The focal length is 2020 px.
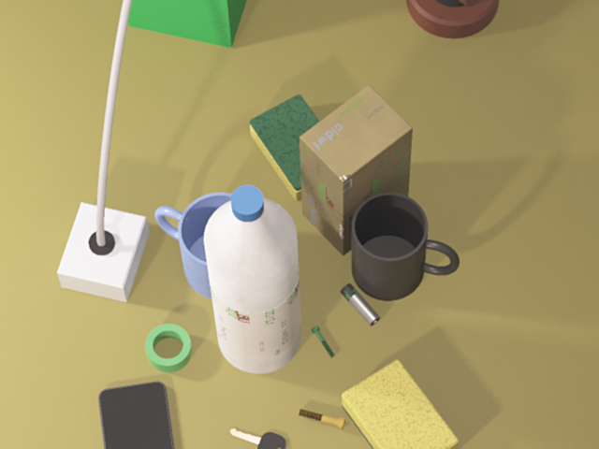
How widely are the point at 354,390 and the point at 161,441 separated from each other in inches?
7.99

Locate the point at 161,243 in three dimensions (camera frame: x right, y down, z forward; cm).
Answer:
(-14.8, 2.1, 216.7)

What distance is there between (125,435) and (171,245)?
0.223m

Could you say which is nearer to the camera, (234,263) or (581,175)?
(234,263)

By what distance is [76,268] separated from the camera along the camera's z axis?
6.928ft

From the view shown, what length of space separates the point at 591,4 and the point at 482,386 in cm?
48.5

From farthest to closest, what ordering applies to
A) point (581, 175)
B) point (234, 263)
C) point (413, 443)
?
point (581, 175) → point (413, 443) → point (234, 263)

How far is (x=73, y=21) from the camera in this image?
229.4 centimetres

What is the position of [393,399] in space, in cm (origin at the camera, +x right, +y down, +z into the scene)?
(9.5, 17.8, 204.8)

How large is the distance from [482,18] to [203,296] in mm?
446

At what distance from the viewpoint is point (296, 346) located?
2.092 metres

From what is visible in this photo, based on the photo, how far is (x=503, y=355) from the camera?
82.74 inches

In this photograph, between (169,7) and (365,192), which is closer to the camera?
(365,192)

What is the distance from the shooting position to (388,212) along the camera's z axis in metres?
2.113

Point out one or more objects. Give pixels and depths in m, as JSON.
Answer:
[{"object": "box", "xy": [353, 163], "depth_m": 2.009}]

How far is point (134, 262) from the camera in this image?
6.984ft

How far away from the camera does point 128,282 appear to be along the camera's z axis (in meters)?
2.123

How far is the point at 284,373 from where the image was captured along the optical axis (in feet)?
6.882
